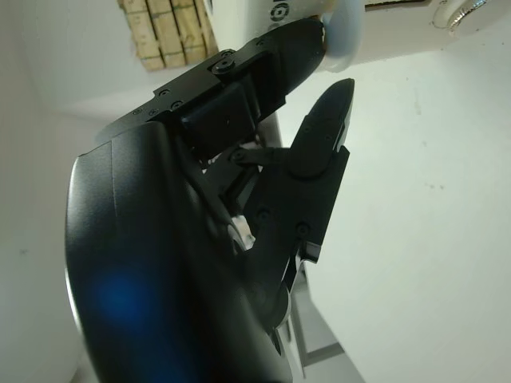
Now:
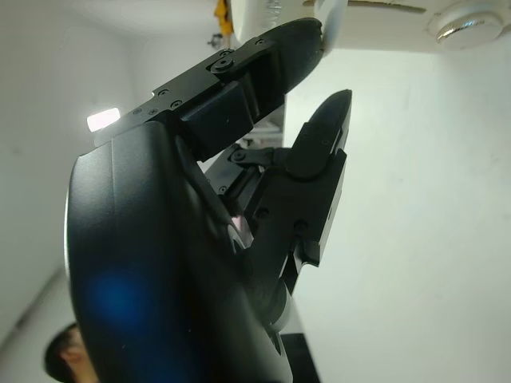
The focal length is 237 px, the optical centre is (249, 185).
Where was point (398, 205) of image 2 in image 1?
[445, 215]
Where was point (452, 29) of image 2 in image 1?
[463, 13]
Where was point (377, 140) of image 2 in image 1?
[394, 152]
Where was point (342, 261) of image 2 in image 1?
[395, 294]
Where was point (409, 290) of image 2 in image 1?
[493, 311]
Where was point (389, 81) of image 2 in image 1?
[388, 93]
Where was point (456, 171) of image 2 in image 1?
[504, 160]
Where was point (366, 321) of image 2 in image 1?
[448, 362]
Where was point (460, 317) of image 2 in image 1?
out of view
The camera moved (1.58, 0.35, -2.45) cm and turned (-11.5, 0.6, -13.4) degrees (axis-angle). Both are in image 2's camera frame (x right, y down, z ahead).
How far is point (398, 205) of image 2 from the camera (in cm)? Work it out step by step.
Match in image 1: (445, 215)
Lens distortion: small
Without the rotation = (445, 215) rotated by (11.5, -0.6, 13.4) degrees = (430, 211)
Parallax in x = 430 − 398 = 32 px
Pixels from centre = 430 − 249 = 181 px
Depth = (focal length × move right − pixels from centre × move ahead) / parallax = (237 × 1.58 − 181 × (-2.45)) / 32 = (374.46 − (-443.45)) / 32 = 817.91 / 32 = 25.6 cm
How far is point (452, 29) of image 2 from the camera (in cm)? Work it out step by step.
Match in image 1: (463, 13)
Lens distortion: too large to triangulate
Depth ≈ 11.7 cm
